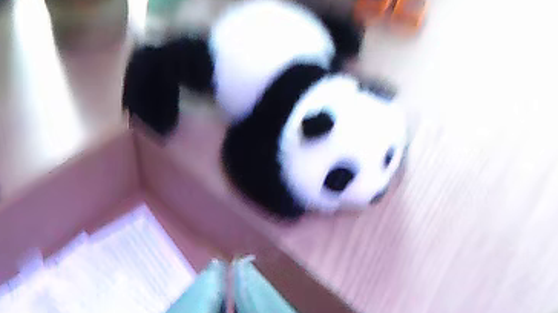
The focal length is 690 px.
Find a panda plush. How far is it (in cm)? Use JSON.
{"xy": [315, 138], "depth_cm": 39.0}
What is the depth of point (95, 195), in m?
0.395
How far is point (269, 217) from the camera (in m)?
0.419
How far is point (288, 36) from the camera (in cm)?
43.1
